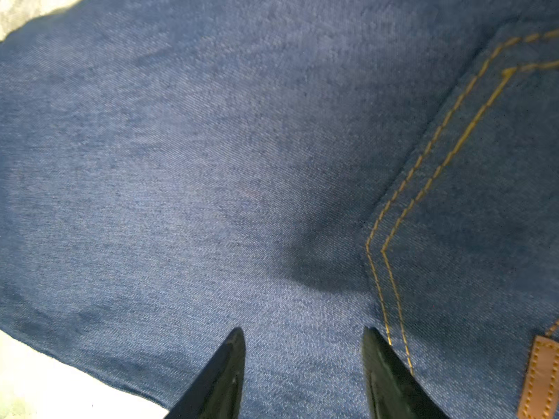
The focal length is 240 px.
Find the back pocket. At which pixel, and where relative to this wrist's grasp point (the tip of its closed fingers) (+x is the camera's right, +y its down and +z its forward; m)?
(502, 182), offset (0.060, -0.057, -0.029)

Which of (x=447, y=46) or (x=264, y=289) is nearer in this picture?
(x=447, y=46)

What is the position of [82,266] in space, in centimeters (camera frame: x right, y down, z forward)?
(-12.8, 3.5, 16.9)

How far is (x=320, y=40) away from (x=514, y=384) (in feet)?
0.434

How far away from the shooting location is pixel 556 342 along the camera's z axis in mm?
73

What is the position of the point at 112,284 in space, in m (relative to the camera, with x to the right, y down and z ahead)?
(-0.106, 0.045, 0.163)

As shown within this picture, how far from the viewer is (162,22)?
0.094 metres

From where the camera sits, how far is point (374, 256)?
3.66 inches

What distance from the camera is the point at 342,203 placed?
92 mm

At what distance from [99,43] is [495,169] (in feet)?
0.536

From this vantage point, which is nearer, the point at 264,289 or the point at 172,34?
the point at 172,34

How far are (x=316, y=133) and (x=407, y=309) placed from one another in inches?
3.03

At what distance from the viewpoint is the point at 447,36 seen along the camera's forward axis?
2.32 inches

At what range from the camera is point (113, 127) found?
0.412ft

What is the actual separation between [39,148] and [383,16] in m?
0.198

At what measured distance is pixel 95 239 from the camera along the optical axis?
159 mm

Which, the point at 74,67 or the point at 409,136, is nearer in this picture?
the point at 409,136

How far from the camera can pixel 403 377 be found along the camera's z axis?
0.063 metres
